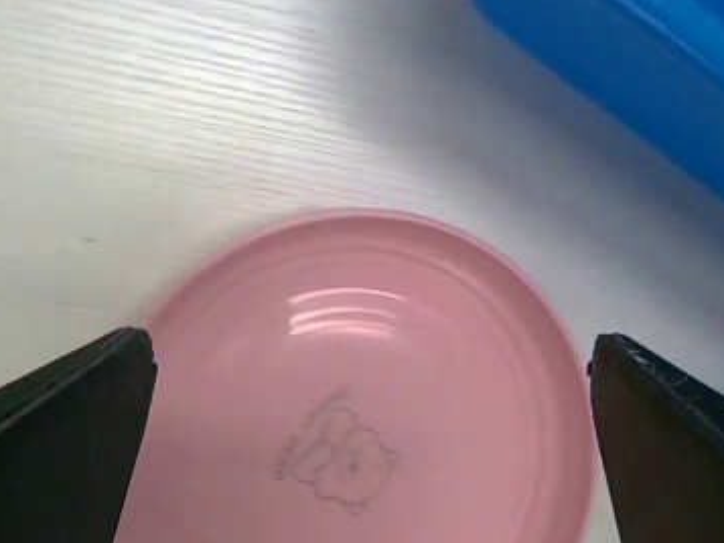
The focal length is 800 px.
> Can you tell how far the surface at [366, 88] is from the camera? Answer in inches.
~12.5 in
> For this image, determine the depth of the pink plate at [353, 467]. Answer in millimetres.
~319 mm
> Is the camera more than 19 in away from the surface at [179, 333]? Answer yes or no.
no
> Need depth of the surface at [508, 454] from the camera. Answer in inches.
~13.2 in
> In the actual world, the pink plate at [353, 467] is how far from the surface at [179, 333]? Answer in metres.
~0.088 m
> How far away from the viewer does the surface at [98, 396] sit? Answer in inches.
~5.0 in
